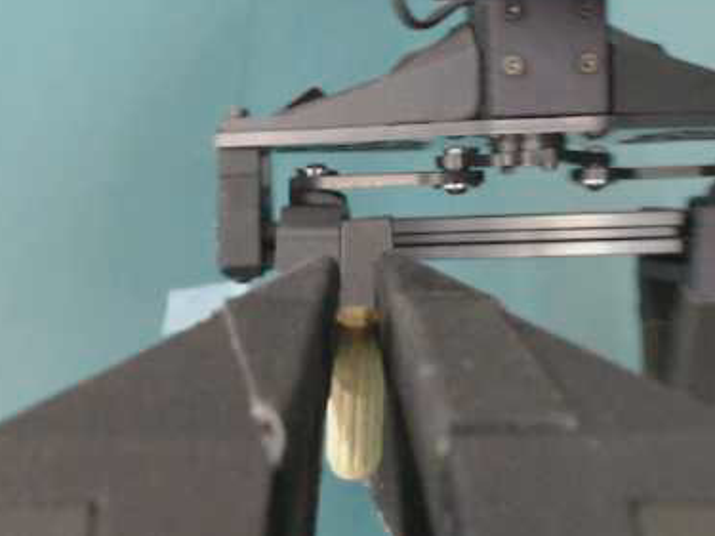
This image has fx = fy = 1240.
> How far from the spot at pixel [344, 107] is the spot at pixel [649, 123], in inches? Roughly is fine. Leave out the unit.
3
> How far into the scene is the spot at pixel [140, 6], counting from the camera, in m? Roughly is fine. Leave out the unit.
0.48
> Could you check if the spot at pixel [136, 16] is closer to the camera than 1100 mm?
yes
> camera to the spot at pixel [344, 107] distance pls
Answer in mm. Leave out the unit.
277
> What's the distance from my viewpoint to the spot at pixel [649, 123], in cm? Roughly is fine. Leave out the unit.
27
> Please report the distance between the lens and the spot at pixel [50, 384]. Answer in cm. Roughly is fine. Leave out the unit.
39
